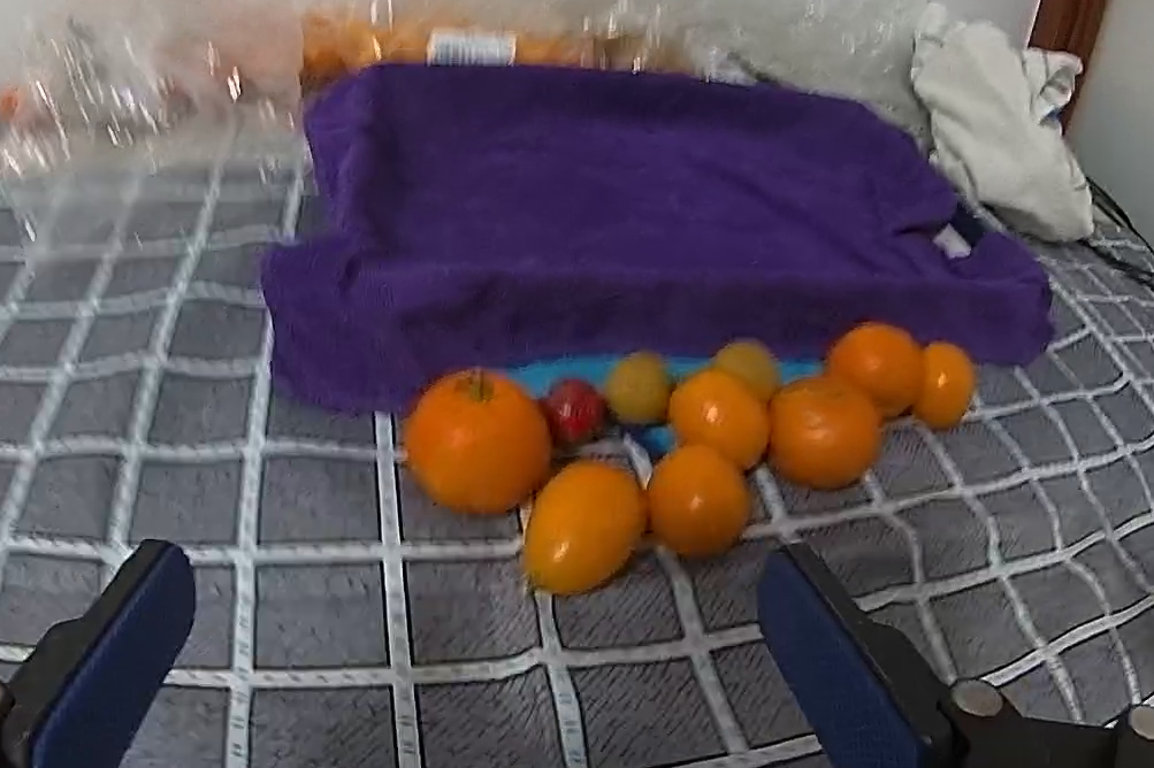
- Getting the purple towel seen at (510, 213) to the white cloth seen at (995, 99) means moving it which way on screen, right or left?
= right
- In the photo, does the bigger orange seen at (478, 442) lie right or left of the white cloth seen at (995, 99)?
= left
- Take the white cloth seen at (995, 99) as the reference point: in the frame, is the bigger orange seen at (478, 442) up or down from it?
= down
